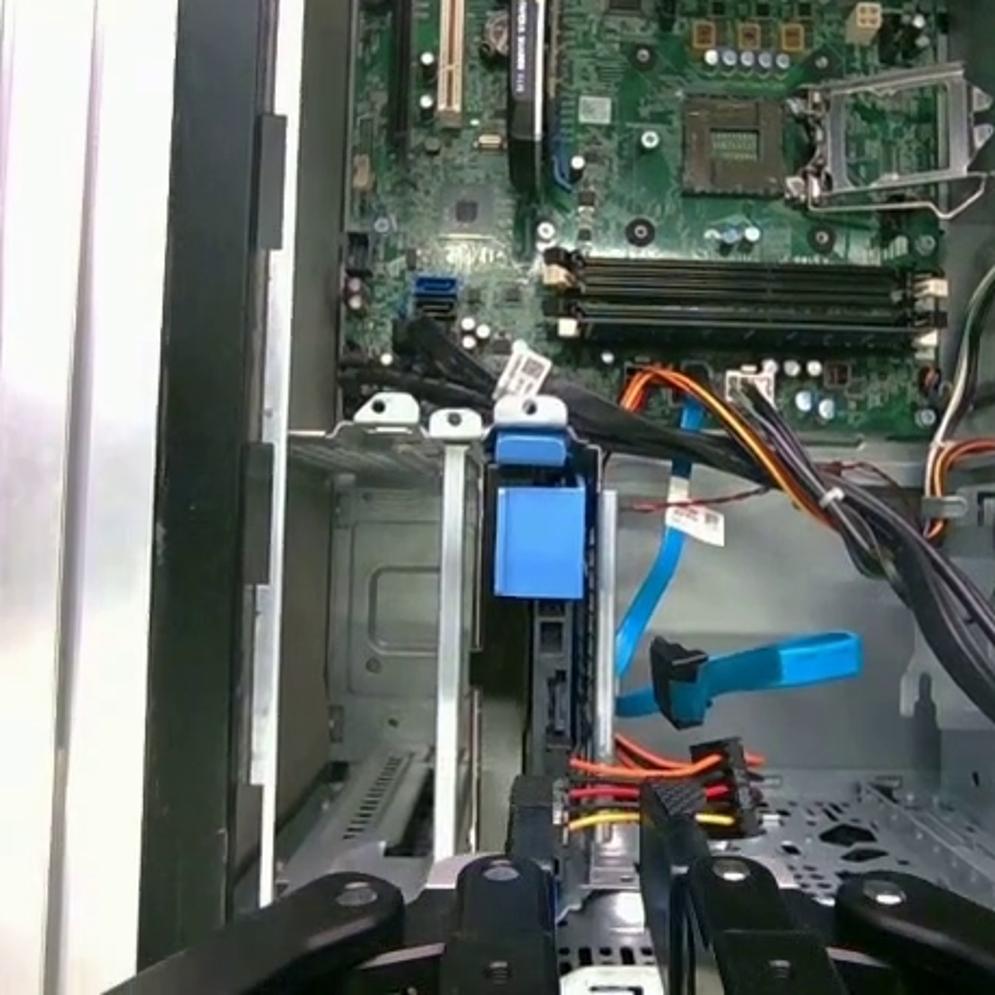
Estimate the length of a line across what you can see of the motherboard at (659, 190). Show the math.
Real span ≈ 23.3 cm
Opposite edges: (349, 182), (928, 197)
Span in pixels = √((928 − 349)² + (197 − 182)²) = 579 px
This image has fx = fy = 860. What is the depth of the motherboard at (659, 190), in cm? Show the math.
Distance = focal length × real span / span in pixels = 860 × 23.3 / 579 = 34.6 cm
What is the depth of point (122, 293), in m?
0.366
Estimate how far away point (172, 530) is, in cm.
18.6
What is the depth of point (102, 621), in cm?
35.9
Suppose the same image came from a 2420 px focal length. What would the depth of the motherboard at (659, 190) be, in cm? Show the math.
Distance = focal length × real span / span in pixels = 2420 × 23.3 / 579 = 97.4 cm
